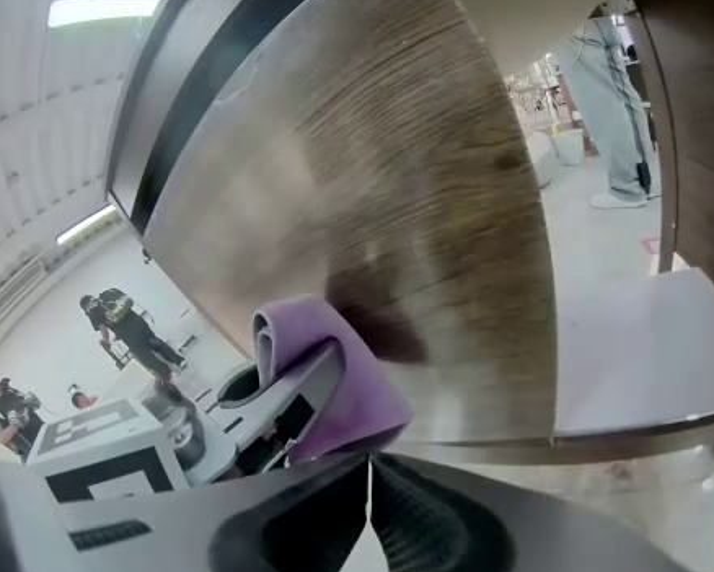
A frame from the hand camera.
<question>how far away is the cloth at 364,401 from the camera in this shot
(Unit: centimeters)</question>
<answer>18.6</answer>
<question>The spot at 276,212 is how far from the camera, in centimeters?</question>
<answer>17.6</answer>
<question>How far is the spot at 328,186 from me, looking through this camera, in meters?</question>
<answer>0.152</answer>
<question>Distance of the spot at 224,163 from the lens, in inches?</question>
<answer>6.5</answer>
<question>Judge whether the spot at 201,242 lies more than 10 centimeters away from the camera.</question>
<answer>yes</answer>
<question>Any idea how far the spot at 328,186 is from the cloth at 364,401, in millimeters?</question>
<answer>162</answer>
